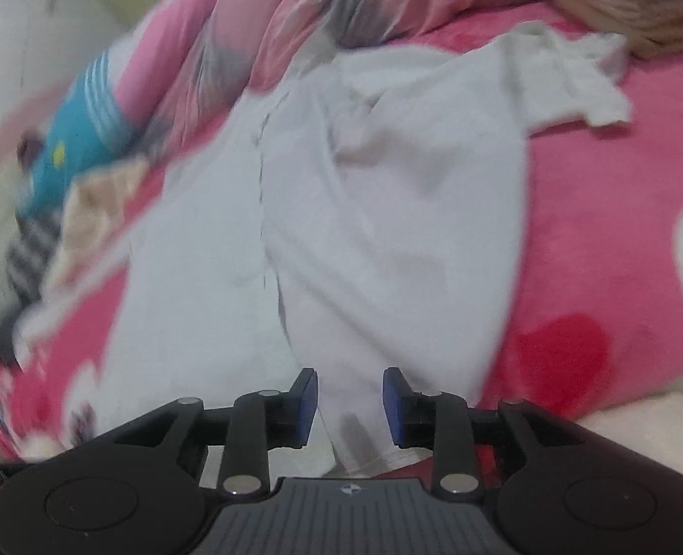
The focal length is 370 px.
camera range to the surface at x=626, y=150 - 172 mm.
camera range to the surface at x=46, y=428 - 346 mm.
camera range to the surface at x=253, y=240 - 298 mm.
camera range to the surface at x=434, y=353 - 153 mm.
